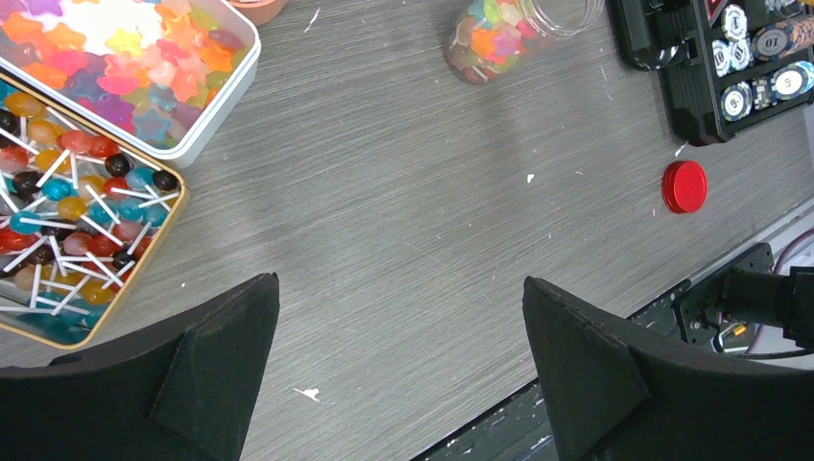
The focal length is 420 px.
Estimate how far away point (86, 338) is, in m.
0.226
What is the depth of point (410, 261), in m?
0.361
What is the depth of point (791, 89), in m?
0.497
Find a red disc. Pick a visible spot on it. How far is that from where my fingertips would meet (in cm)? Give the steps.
Where the fingertips would meet: at (399, 283), depth ≈ 14.9 cm
Red disc: at (682, 181), depth ≈ 48.4 cm
Ahead = object depth − fingertip depth = 48.4 − 14.9 = 33.5 cm
Right of the fingertips ≈ 32.8 cm
Down from the fingertips ≈ -7.8 cm
Straight-line distance = √(ahead² + right² + down²) = √(33.5² + 32.8² + (-7.8)²) = 47.5 cm
